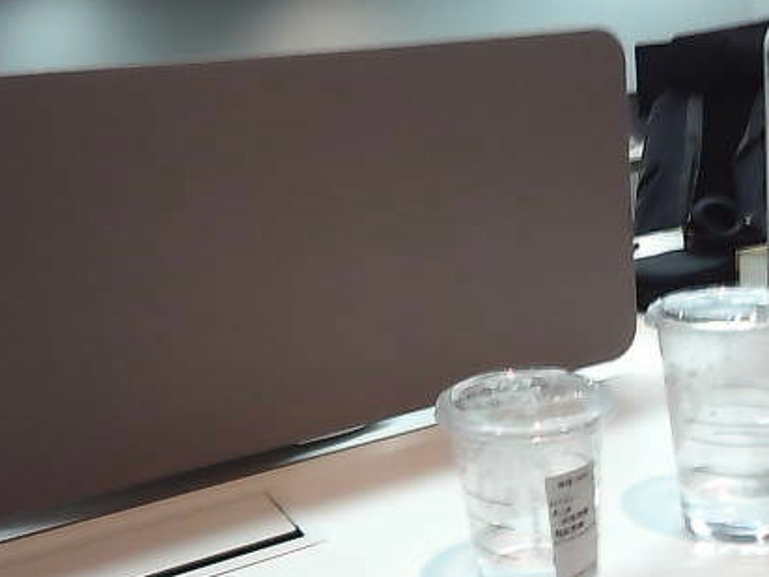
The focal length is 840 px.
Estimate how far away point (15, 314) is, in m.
0.67
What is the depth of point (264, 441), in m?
0.76
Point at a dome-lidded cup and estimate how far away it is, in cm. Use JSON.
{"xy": [531, 495], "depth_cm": 45.1}
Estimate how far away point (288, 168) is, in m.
0.72
